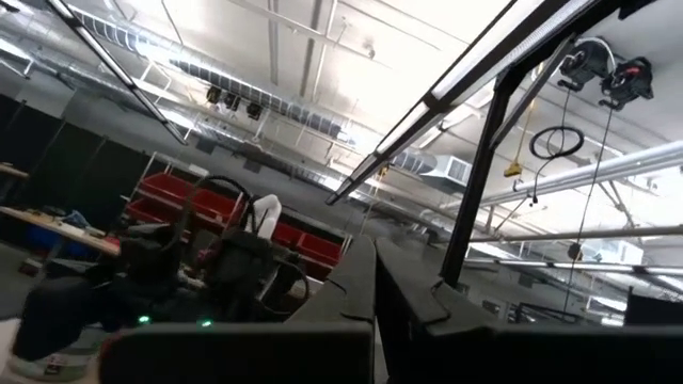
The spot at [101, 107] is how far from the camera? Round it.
Around 183 inches.
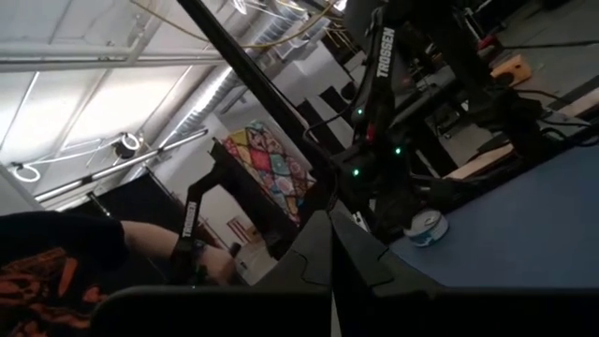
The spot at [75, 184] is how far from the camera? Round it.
Around 147 inches.
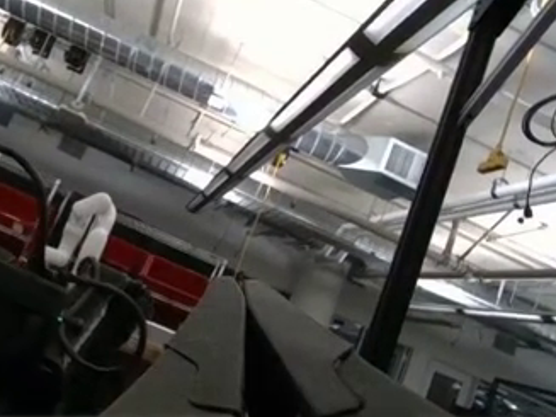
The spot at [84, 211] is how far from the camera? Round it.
Around 103 inches.
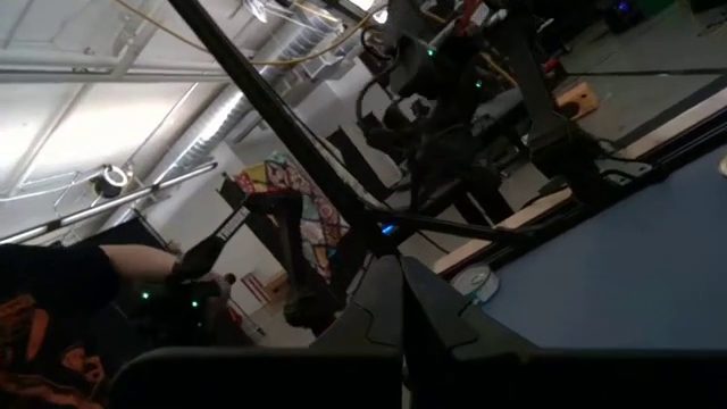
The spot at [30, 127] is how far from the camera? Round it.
Around 123 inches.
